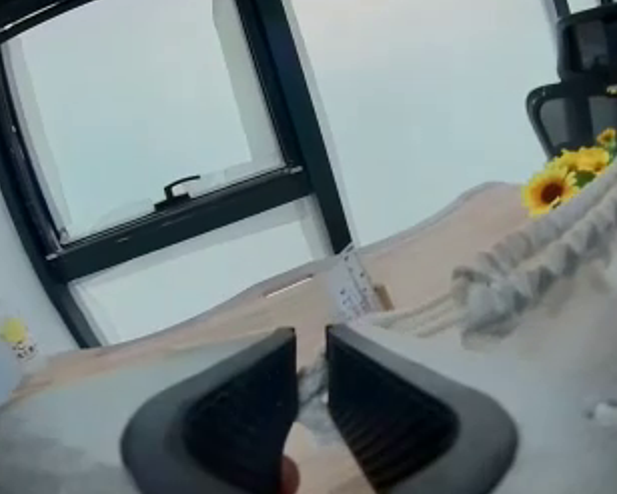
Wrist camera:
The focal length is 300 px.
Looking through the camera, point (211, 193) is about 906 mm away.
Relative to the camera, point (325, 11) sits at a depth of 800 mm.
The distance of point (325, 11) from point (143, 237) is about 944 mm.
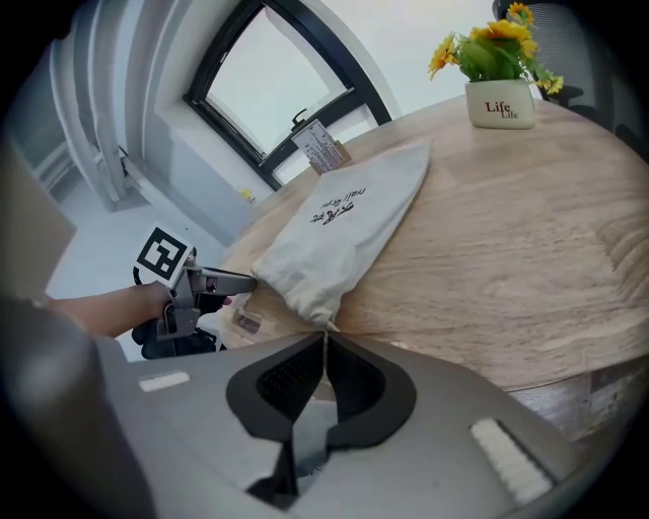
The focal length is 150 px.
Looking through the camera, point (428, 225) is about 126 mm away.
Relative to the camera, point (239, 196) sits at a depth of 932 mm.
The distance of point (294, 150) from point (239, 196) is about 485 mm.
